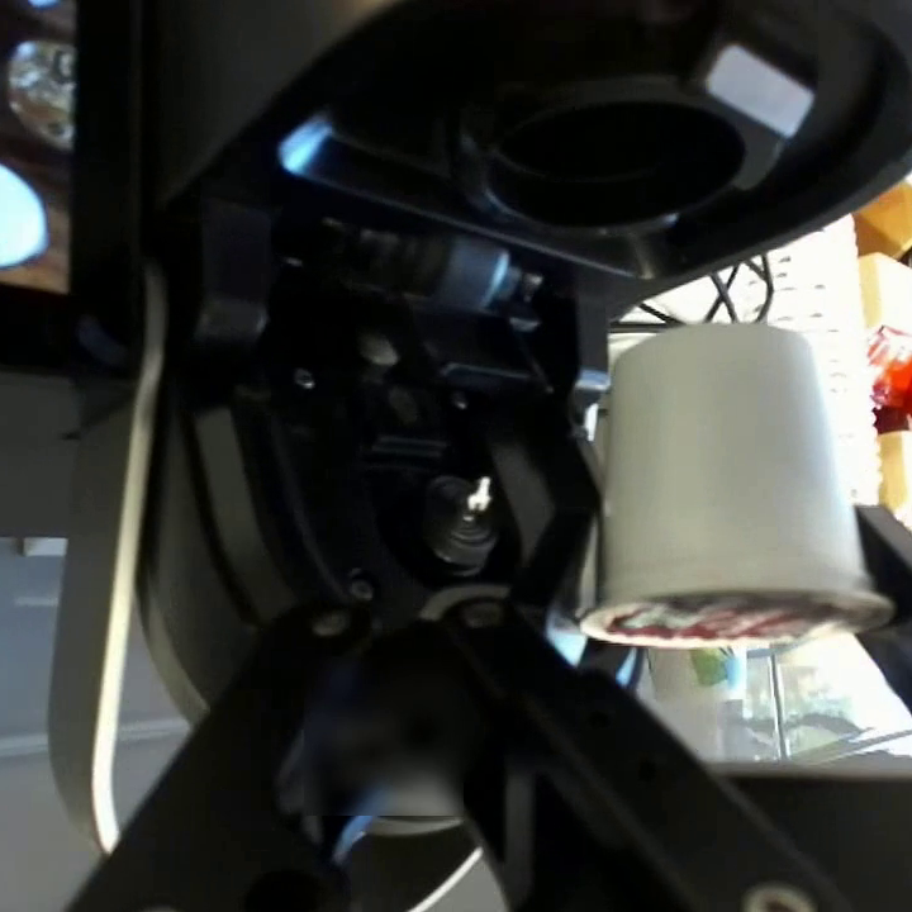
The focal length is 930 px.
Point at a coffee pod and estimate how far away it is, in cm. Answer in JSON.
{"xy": [734, 571], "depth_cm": 13.3}
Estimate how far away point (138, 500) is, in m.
0.176
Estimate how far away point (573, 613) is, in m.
0.131
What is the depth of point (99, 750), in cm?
18.0
